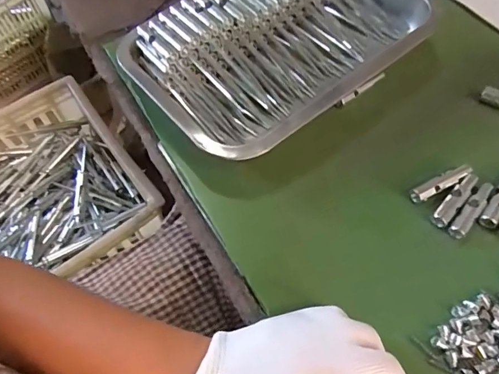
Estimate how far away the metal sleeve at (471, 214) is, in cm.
31.8
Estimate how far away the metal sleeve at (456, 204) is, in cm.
32.3
